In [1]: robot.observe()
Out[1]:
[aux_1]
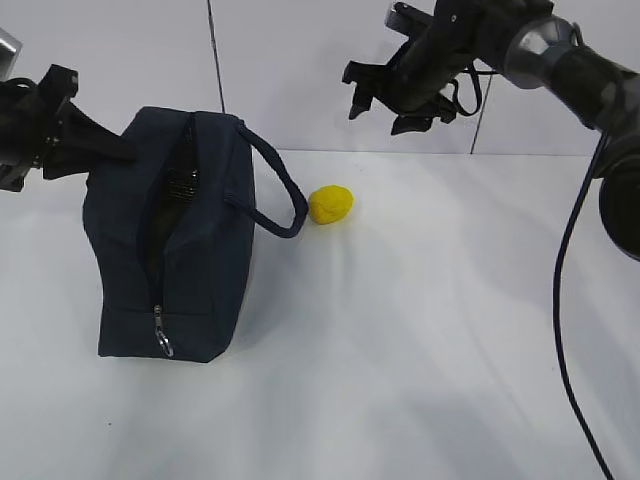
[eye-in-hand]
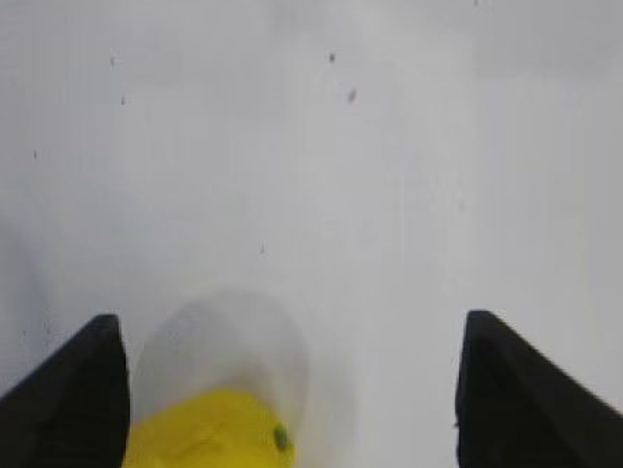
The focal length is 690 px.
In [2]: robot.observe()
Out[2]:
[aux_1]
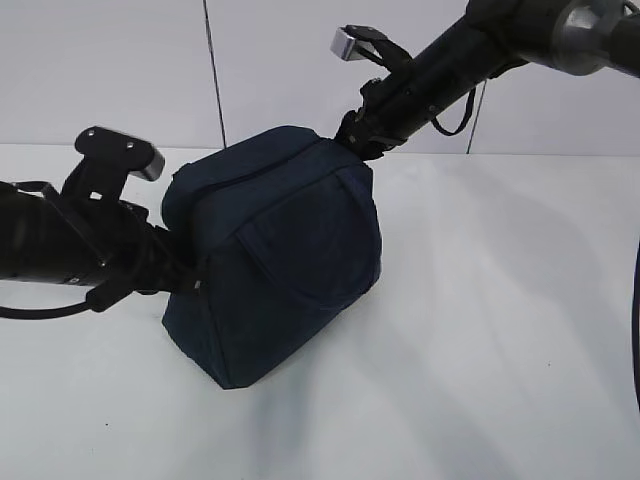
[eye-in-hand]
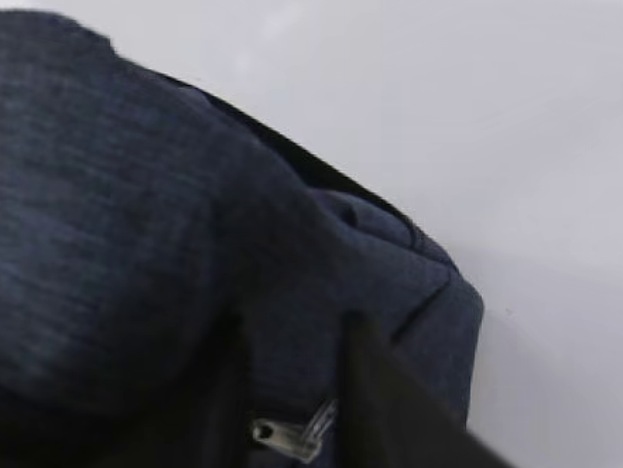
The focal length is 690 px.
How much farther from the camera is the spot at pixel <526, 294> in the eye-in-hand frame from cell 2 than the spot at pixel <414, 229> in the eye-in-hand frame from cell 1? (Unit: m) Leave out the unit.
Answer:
0.039
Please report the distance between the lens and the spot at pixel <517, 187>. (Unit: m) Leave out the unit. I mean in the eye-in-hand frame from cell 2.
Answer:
0.263
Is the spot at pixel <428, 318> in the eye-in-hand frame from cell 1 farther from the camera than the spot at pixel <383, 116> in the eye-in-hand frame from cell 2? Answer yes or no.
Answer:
No.
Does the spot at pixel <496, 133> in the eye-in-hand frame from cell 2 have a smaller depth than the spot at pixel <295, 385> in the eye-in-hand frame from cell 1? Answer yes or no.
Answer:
No.
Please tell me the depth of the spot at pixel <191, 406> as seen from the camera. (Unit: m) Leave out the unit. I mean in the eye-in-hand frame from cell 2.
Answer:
0.089
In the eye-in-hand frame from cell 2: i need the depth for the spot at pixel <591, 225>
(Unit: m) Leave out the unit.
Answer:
0.252
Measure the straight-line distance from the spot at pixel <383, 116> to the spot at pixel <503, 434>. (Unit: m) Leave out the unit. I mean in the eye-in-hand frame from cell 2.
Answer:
0.131
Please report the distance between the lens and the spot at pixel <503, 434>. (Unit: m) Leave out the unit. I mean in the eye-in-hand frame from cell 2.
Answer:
0.240
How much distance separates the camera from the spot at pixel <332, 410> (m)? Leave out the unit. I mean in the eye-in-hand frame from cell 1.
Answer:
0.219
